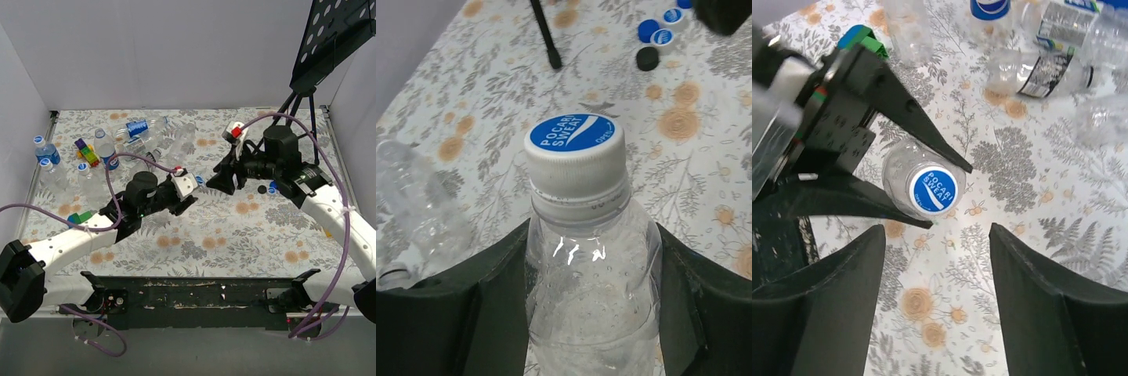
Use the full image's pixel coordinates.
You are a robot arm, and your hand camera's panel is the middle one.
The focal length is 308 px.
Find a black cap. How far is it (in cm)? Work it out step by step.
Position in the image: (647, 59)
Endpoints: (635, 58), (659, 58)
Size in the image = 659 − 635 = 24 px
Physical size ≈ 3.0 cm
Depth = focal length × physical size ÷ size in the image = 308 × 3.0 ÷ 24 = 38.5 cm
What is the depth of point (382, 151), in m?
0.408
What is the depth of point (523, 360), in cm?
11.4
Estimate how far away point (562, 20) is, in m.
0.470
